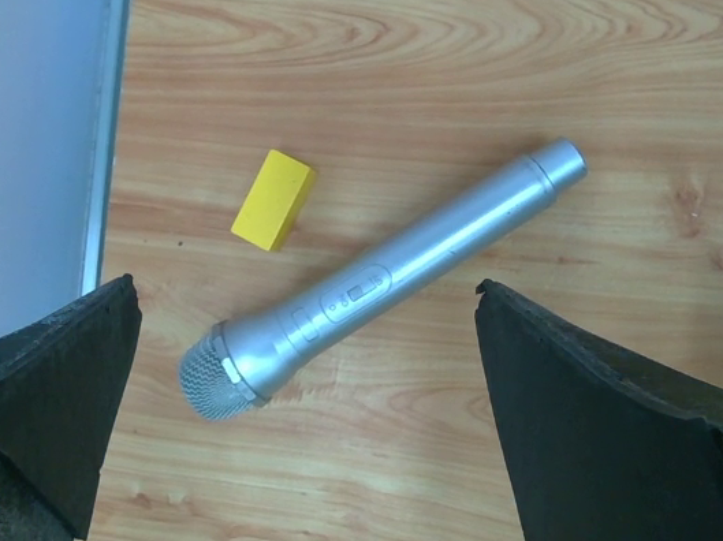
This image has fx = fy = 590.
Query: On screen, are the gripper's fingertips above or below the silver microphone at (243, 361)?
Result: Above
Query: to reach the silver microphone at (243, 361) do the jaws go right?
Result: Nope
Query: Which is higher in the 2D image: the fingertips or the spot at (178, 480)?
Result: The fingertips
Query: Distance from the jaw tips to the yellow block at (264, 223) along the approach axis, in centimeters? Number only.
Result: 11.8
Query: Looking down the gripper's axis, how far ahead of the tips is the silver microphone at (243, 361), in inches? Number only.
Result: 2.0
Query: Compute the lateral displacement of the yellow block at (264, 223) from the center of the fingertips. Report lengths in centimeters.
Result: left by 2.5
